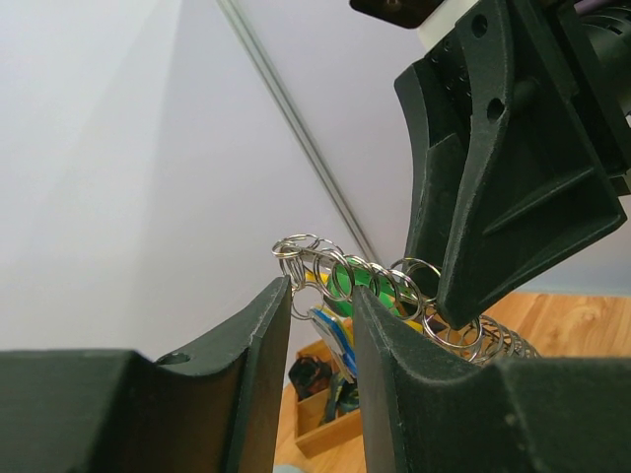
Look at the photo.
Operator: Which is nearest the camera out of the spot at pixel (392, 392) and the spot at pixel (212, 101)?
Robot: The spot at pixel (392, 392).
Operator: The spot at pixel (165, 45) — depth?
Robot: Roughly 77.5 cm.
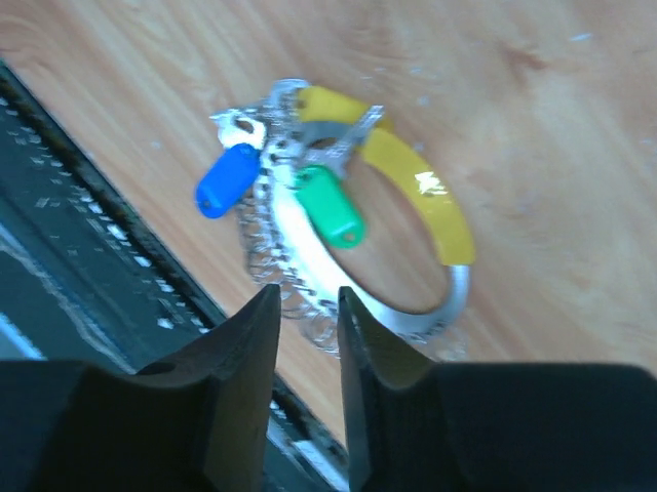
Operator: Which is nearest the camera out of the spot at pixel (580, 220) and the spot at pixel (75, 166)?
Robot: The spot at pixel (580, 220).
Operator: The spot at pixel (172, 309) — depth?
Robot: Roughly 24.9 cm.
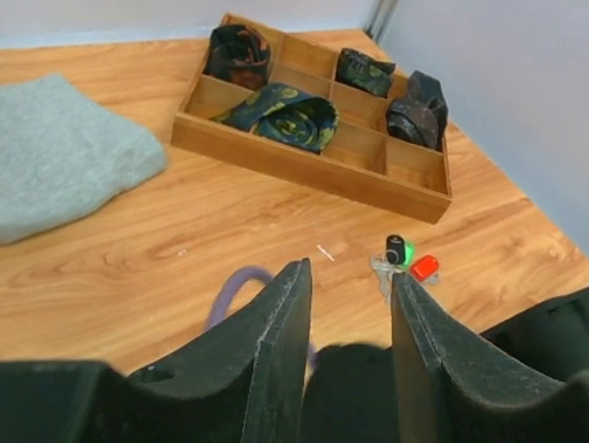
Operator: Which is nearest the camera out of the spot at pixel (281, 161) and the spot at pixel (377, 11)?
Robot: The spot at pixel (281, 161).
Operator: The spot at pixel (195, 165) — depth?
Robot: Roughly 63.5 cm.
